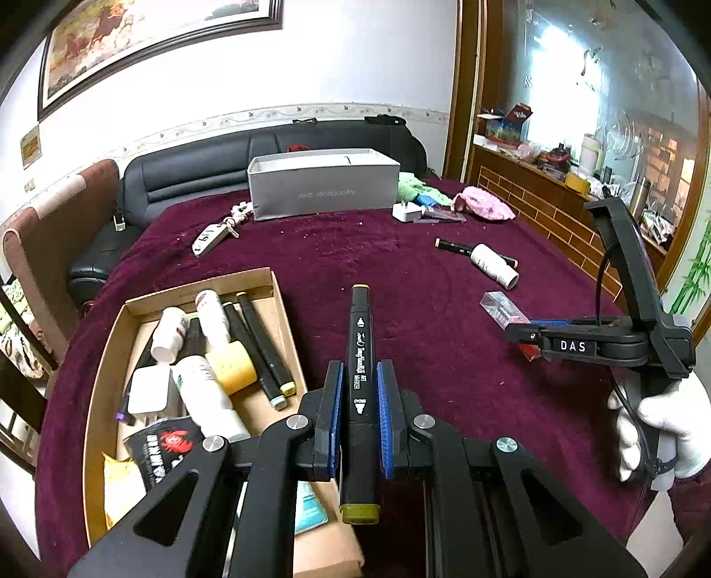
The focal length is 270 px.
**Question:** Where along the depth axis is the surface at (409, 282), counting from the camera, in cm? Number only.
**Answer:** 36.2

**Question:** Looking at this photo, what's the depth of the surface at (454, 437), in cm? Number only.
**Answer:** 6.7

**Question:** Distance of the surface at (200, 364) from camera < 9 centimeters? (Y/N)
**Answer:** N.

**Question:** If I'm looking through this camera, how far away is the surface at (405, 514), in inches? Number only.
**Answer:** 6.0

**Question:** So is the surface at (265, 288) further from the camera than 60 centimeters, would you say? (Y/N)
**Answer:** N.

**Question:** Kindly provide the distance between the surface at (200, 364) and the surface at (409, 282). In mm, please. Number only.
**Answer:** 273

